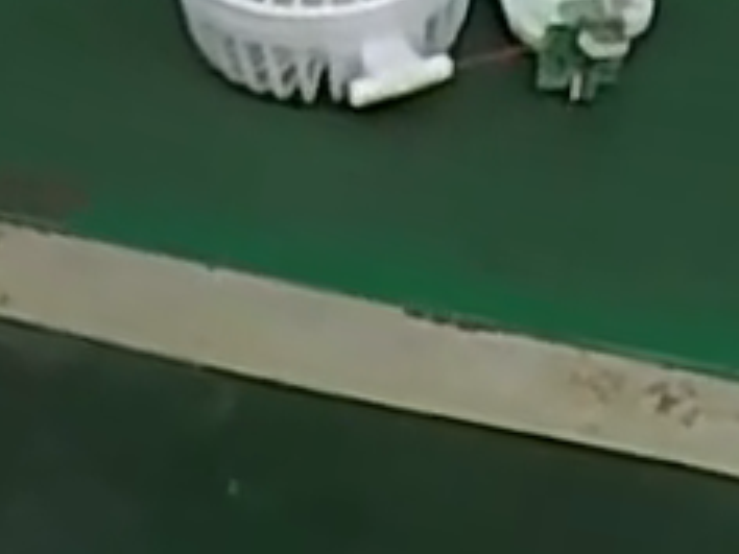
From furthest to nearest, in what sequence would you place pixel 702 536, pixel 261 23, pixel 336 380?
pixel 261 23 > pixel 336 380 > pixel 702 536

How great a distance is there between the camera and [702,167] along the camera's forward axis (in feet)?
1.989

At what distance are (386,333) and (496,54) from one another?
11.8 centimetres

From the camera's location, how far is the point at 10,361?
0.528 metres

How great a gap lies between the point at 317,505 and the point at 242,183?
154 mm

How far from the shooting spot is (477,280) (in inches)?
23.93

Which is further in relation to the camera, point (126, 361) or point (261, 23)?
point (261, 23)

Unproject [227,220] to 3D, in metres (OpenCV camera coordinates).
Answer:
(-0.043, -0.017, 0.611)

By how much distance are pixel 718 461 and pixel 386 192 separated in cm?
15.8

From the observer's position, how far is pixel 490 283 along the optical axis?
1.995 feet

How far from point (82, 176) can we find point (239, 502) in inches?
6.81

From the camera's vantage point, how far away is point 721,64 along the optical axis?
0.605 m

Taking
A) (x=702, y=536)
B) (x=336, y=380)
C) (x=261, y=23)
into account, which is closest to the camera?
(x=702, y=536)

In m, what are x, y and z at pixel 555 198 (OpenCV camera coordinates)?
(0.056, -0.023, 0.604)

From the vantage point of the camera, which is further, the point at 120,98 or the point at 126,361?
the point at 120,98

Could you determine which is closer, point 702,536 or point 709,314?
point 702,536

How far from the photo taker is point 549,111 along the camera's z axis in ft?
1.969

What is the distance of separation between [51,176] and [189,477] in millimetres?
165

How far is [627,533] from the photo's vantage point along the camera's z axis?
46.8 cm

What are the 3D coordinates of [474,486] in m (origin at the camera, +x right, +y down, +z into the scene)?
(0.025, 0.050, 0.481)

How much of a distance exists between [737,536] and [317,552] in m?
0.097

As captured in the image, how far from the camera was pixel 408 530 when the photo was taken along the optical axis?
18.65 inches

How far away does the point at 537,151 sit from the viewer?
0.601 meters
